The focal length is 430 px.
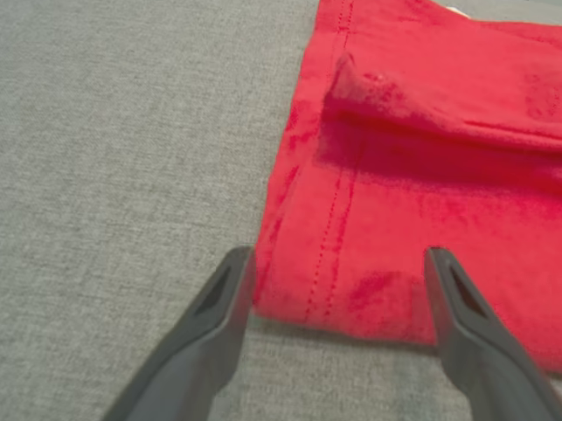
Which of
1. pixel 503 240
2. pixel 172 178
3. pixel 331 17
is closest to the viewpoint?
pixel 503 240

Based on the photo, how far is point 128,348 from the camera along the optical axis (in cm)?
11.2

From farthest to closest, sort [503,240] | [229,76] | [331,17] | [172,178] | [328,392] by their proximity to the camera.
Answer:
[331,17] → [229,76] → [172,178] → [503,240] → [328,392]

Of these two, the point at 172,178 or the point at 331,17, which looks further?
the point at 331,17

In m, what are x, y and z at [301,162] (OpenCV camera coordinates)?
(0.008, -0.017, 0.146)

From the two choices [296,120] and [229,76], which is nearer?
[296,120]

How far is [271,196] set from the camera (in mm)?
140

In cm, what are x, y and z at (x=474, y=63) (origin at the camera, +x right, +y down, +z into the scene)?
(9.3, -7.1, 19.7)

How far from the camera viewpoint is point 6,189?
0.483 feet

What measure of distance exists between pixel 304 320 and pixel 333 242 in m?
0.024

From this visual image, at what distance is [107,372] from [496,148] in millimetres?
132

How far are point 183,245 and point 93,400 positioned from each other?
48 mm

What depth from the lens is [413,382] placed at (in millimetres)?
106

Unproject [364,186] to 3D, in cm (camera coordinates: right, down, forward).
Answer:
(2.8, -0.8, 13.7)

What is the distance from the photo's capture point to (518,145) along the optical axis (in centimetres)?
13.1

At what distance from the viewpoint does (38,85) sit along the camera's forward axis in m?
0.186

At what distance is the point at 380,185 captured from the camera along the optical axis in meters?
0.138

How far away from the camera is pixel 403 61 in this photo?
0.641 ft

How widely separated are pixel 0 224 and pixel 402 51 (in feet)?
0.581

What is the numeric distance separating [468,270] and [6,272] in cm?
13.2

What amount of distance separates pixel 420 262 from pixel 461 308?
0.133 feet

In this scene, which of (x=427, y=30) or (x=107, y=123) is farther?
(x=427, y=30)

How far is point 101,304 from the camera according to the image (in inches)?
4.74
